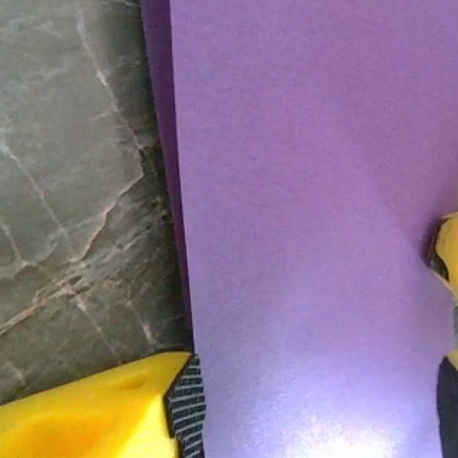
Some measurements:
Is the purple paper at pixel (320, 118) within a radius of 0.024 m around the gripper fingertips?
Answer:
No.
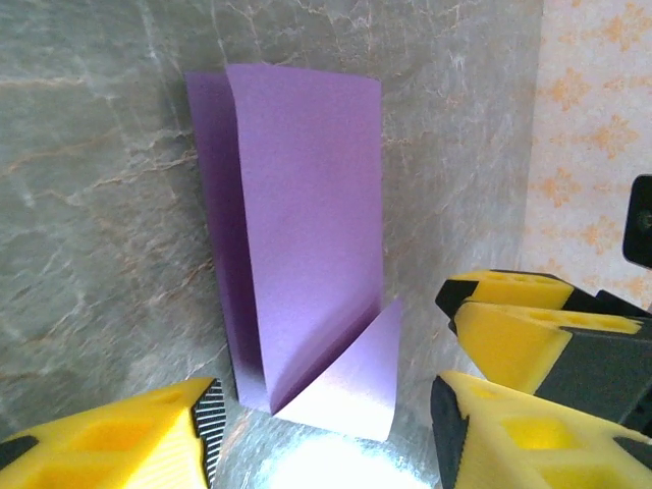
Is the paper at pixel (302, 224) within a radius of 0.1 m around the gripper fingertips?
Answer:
Yes.
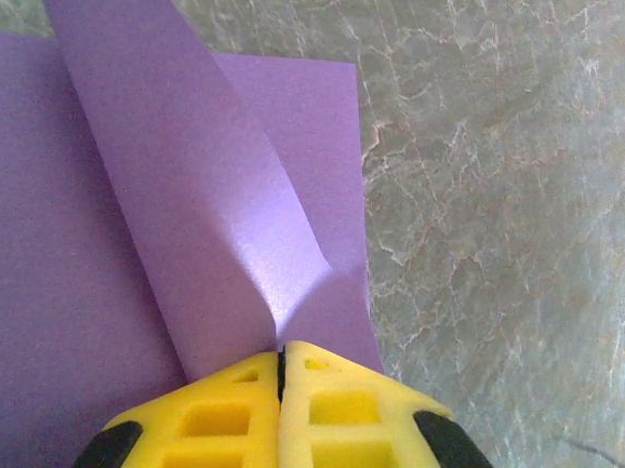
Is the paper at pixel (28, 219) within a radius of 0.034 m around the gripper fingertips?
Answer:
No.
